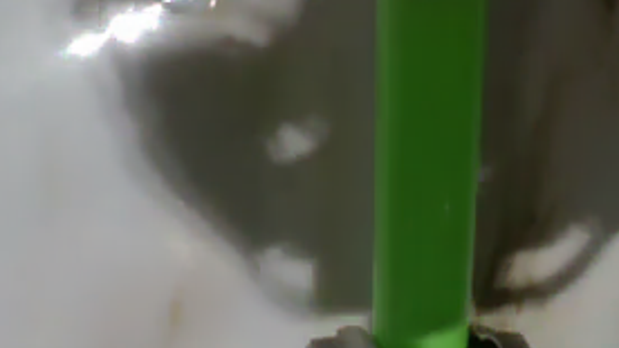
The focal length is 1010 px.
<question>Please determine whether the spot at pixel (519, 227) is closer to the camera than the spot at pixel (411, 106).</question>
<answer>no</answer>
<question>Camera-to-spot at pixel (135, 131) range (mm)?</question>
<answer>~228 mm</answer>
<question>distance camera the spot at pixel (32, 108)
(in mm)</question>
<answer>~224 mm</answer>
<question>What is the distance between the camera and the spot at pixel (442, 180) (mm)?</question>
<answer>~176 mm</answer>
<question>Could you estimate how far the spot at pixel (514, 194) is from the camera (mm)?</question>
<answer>~243 mm</answer>
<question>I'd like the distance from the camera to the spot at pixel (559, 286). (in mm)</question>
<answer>~253 mm</answer>
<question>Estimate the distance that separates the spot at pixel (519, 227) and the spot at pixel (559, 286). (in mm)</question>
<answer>~19 mm</answer>
